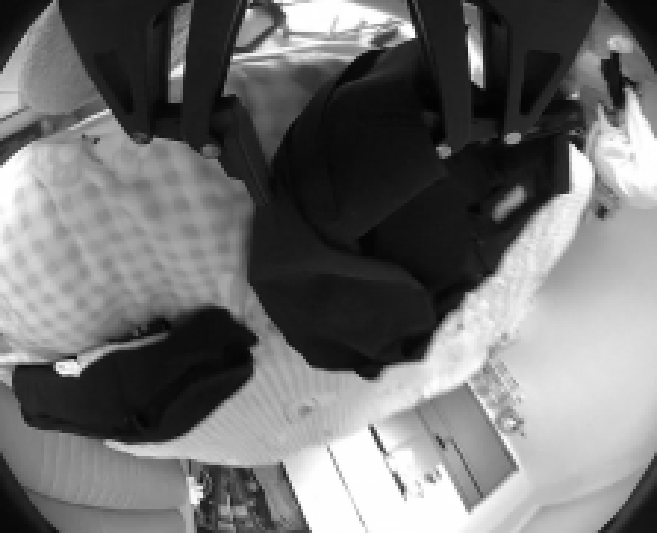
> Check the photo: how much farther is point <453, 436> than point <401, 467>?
About 55 centimeters
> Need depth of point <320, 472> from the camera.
About 144 centimeters
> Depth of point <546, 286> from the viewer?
About 181 centimeters
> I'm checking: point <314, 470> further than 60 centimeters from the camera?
Yes
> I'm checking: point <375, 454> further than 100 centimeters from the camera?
Yes
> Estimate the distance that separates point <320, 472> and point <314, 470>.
About 5 centimeters
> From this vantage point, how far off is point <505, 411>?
About 209 centimeters
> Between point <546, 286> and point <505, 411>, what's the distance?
About 156 centimeters
